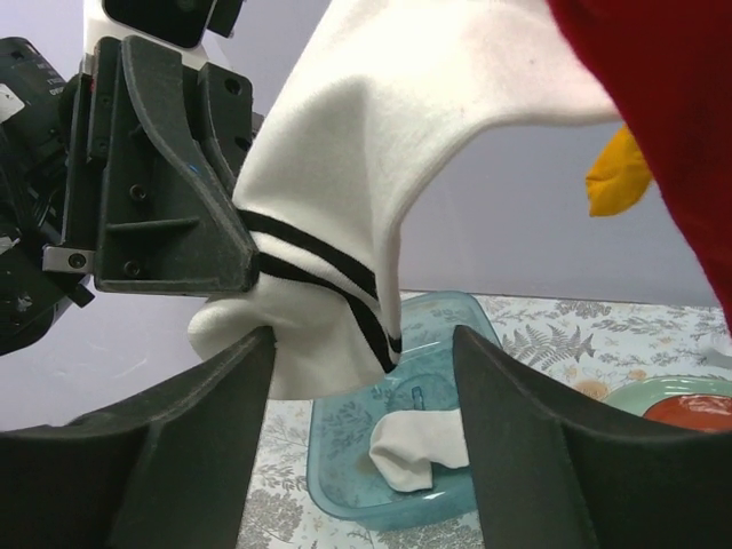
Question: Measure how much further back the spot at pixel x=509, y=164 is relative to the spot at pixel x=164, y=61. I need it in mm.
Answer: 489 mm.

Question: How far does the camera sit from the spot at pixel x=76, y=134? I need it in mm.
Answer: 176 mm.

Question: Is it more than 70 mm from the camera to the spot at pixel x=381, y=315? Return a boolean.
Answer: True

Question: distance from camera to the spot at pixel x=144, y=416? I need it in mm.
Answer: 75 mm.

